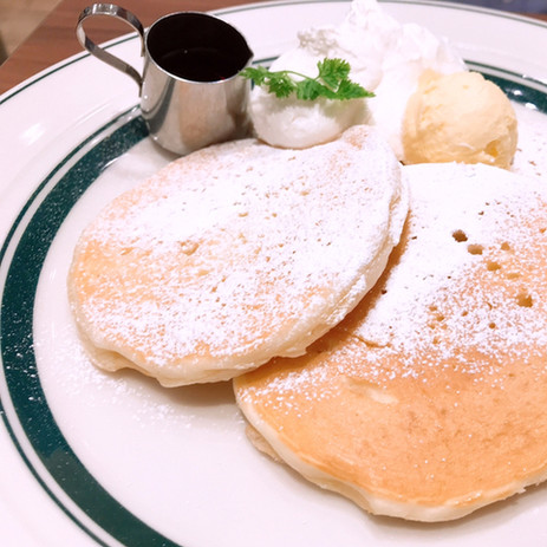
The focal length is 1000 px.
* **the green herb garnish len (inches):** 1.9
* **camera-nearest of the dark syrup in pitcher and the pancake seen at 461,355:** pancake
* **the stack of pancakes camera range (inches):** 12.3
